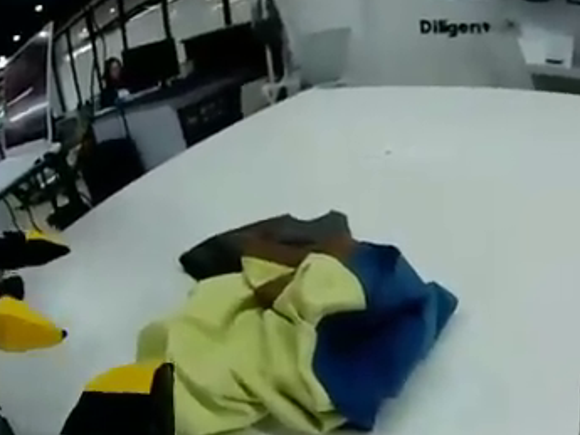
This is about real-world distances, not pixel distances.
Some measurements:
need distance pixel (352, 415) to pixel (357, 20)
~257.4cm.
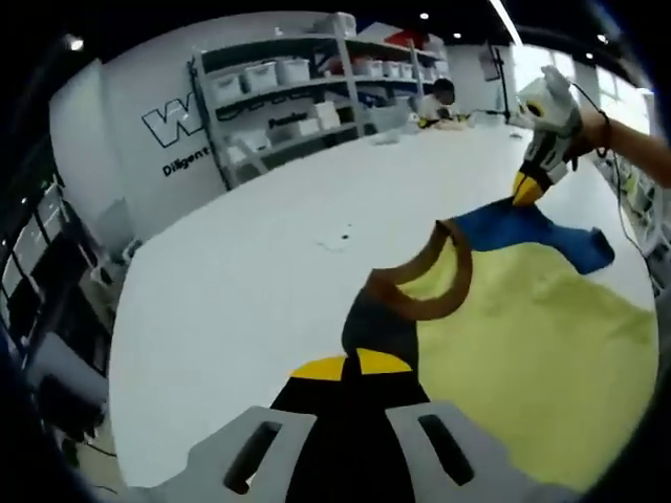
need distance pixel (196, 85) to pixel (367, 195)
~238.7cm.
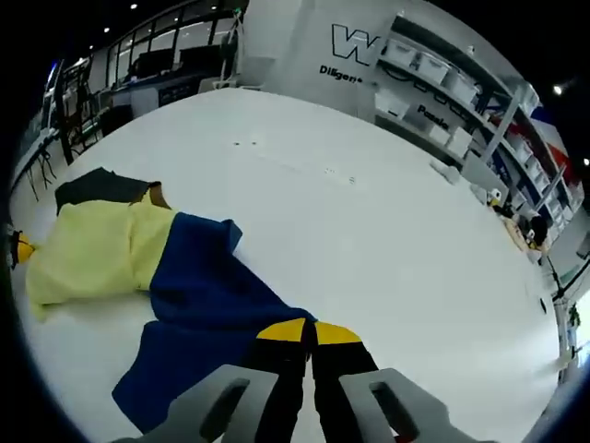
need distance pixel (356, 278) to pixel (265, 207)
~13.9cm.
